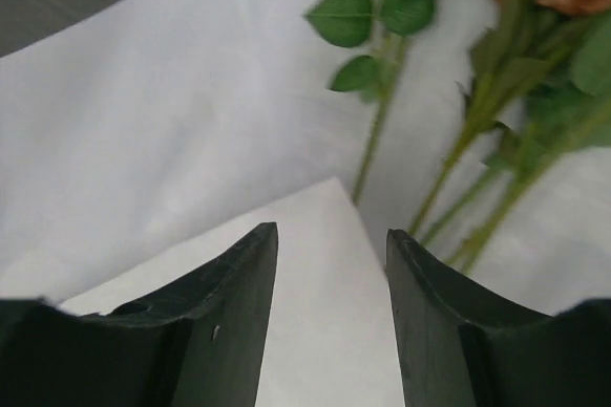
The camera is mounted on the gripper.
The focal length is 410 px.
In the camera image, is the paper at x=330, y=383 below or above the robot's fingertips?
below
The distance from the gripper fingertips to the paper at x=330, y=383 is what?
17.1 centimetres
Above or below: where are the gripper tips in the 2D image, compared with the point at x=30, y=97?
below
